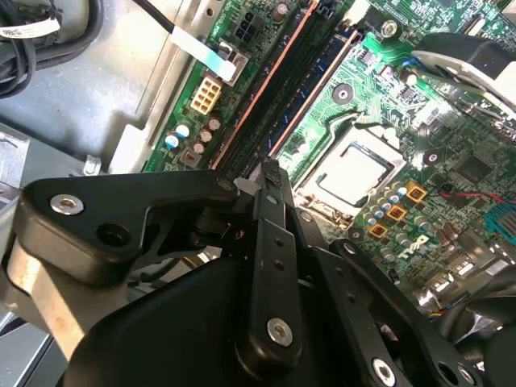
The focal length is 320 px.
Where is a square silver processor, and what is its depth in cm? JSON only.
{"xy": [363, 163], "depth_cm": 20.1}
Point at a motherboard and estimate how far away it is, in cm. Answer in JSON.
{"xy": [368, 96], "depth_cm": 18.5}
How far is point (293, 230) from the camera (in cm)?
11.8
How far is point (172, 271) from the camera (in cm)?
27.1
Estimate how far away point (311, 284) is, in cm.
9.2
